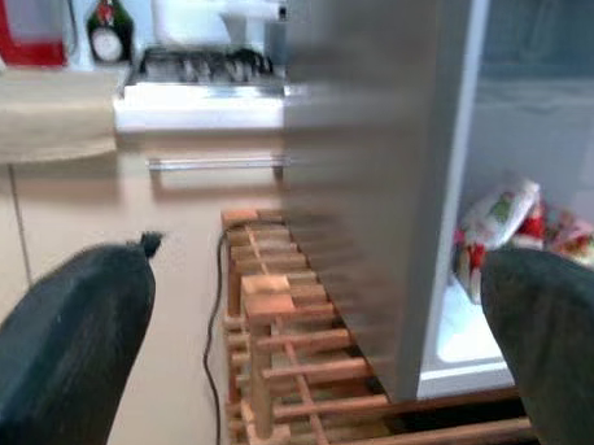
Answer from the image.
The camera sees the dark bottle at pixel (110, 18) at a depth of 41.1 inches.
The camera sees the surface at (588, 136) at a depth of 24.6 inches.
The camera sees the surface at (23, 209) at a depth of 28.8 inches.
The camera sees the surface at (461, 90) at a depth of 13.4 inches.
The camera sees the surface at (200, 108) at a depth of 28.5 inches.
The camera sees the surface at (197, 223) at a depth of 31.6 inches.
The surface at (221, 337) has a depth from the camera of 35.4 inches.
